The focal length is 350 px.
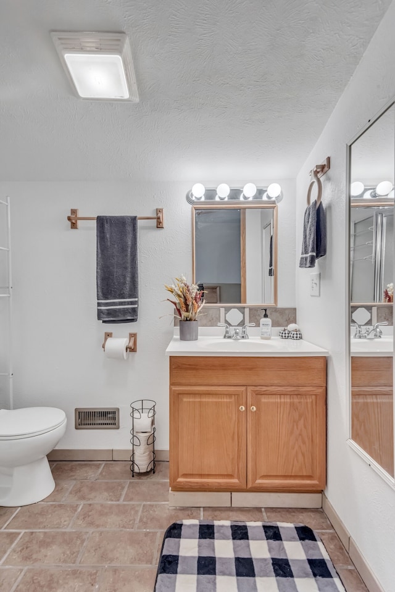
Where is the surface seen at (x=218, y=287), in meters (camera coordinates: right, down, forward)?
(0.16, -0.06, 2.61)

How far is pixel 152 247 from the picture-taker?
2627 millimetres

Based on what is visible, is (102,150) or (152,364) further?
(152,364)

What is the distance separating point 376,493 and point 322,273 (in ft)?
3.59

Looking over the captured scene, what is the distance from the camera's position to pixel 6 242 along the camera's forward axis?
104 inches

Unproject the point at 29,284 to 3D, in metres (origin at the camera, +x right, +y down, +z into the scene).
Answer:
(-1.26, -0.08, 2.63)

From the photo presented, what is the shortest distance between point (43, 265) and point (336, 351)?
6.93 ft

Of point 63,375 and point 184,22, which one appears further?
point 63,375

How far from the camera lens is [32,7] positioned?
1.10 metres

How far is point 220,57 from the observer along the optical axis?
133 centimetres

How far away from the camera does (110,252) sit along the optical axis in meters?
2.50

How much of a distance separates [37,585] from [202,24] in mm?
2249

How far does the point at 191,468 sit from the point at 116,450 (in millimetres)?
873

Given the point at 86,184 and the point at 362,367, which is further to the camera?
the point at 86,184

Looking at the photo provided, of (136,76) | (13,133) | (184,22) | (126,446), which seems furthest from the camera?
(126,446)

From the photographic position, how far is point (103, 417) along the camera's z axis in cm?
262

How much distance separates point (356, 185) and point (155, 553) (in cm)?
191

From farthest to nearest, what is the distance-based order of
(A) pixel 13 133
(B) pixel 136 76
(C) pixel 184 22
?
(A) pixel 13 133 → (B) pixel 136 76 → (C) pixel 184 22

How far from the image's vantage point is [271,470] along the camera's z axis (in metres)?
1.96

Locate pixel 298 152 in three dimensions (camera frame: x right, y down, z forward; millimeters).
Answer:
(626, -888, 2176)

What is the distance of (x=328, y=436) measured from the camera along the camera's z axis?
75.9 inches

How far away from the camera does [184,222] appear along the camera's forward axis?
2623 mm

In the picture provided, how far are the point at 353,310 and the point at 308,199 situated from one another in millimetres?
837
